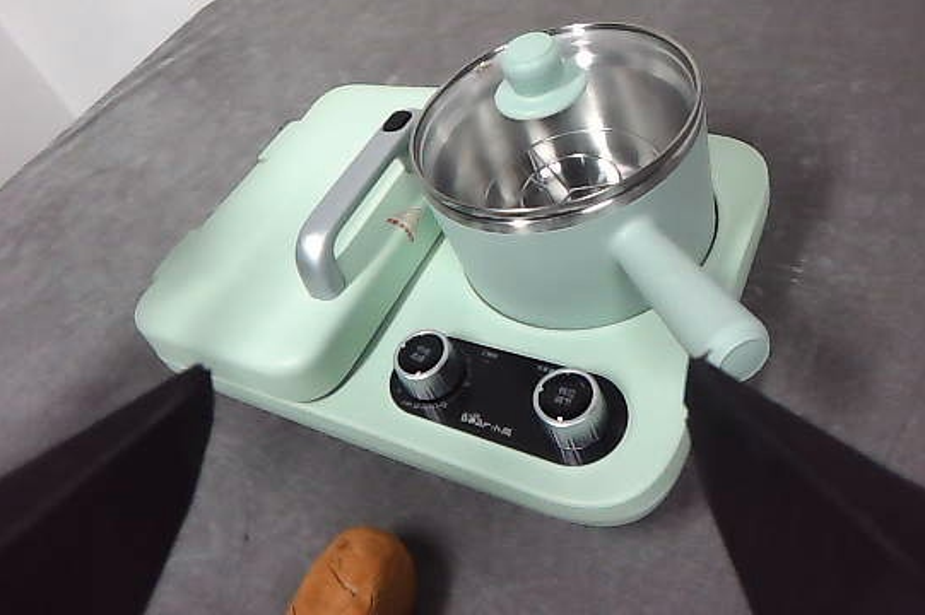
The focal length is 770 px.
Going 0.1 meters along the direction the fingers point: short of the knob at [428, 366] still?
yes
How far must I translate sideways so my jaws align with the knob at [428, 366]?
Measured sideways from the fingers, the position of the knob at [428, 366] is 0.011 meters left.
Fingertips to the lid at [561, 123]: how far?
The distance separating the lid at [561, 123] from the fingertips is 0.303 meters.
